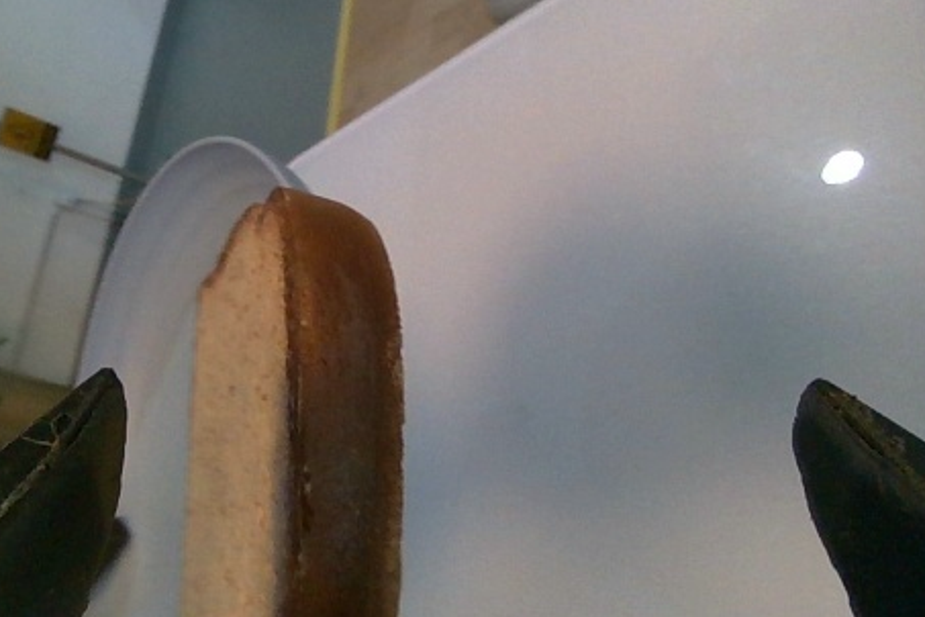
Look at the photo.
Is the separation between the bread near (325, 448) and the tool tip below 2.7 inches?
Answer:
yes
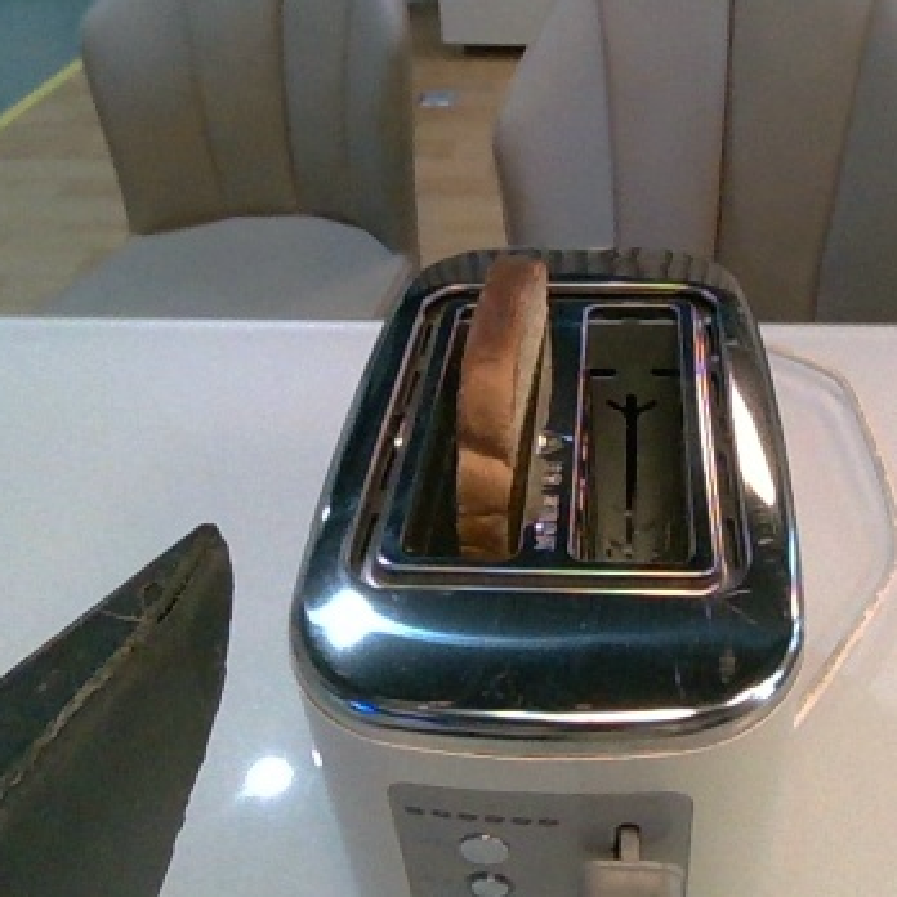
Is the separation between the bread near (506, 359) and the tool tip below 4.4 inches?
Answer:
no
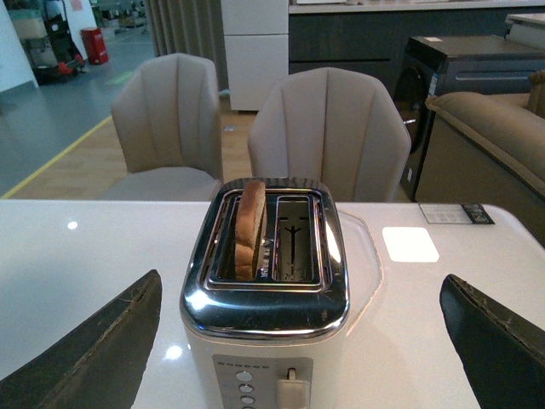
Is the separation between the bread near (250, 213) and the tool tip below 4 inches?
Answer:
no
